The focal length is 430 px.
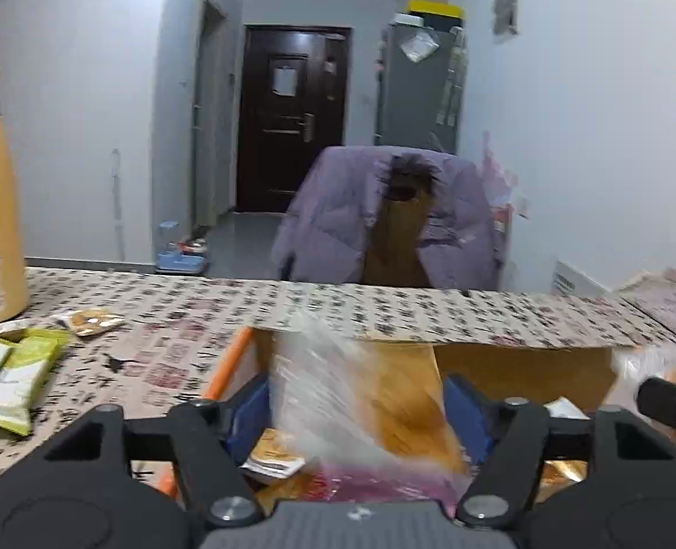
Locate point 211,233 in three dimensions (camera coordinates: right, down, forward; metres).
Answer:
(-1.132, -0.368, 3.744)

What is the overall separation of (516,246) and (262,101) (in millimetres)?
3443

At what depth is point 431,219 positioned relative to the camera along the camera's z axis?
1123 mm

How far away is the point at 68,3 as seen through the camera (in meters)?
2.027

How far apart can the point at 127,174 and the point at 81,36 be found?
3.353ft

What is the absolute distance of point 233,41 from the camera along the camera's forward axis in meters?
3.886

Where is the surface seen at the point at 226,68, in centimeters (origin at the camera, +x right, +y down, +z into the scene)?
(-112.6, -203.6, 385.1)

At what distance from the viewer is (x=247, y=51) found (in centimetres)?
417.6

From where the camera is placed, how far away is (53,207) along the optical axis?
2453 millimetres

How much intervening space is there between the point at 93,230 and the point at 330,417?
2904mm

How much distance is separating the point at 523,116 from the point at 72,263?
286.9 centimetres

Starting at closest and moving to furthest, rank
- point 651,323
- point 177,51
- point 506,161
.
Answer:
point 651,323
point 506,161
point 177,51

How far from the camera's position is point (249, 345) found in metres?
0.307

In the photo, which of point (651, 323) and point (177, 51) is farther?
point (177, 51)

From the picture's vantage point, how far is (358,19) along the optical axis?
13.359 feet

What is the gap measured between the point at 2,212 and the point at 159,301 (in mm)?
237

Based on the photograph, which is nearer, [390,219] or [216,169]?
[390,219]

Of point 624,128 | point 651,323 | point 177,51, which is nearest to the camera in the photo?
point 651,323

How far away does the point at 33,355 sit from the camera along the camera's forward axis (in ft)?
1.066

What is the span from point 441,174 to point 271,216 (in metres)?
3.557

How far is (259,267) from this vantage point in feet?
9.652

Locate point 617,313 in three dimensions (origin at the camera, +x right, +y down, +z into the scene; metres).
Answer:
(0.430, 0.060, 0.566)

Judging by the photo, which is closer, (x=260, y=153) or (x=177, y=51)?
(x=177, y=51)
